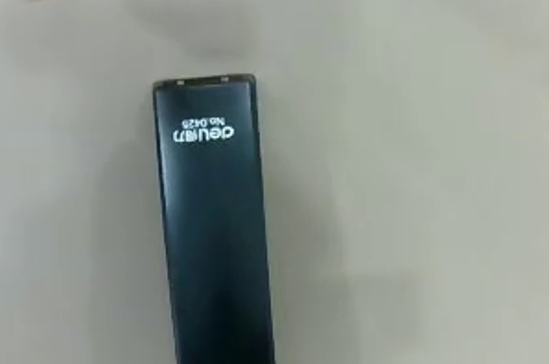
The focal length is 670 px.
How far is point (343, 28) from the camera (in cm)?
20.8
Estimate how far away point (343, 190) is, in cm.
22.2
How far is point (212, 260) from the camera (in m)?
0.180
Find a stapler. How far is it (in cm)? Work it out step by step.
Position in the image: (216, 269)
Edges: (168, 278), (267, 271)
Apparent span = sqrt((267 - 168)^2 + (278 - 271)^2) = 99 px
Actual span ≈ 2.7 cm
Distance from the camera = focal length * actual span / apparent span = 670 * 2.7 / 99 = 18.3 cm
